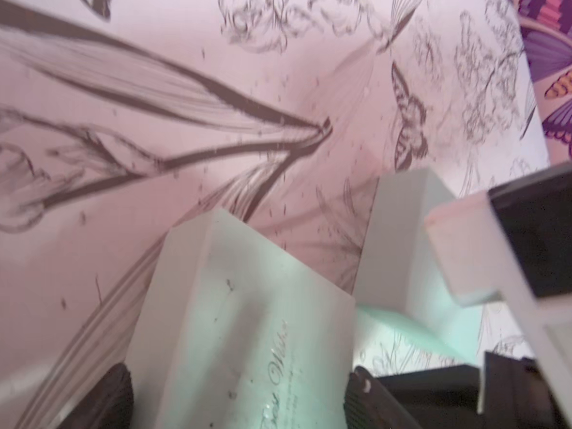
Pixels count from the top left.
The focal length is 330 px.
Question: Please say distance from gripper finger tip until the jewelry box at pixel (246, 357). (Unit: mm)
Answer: Distance is 12 mm.

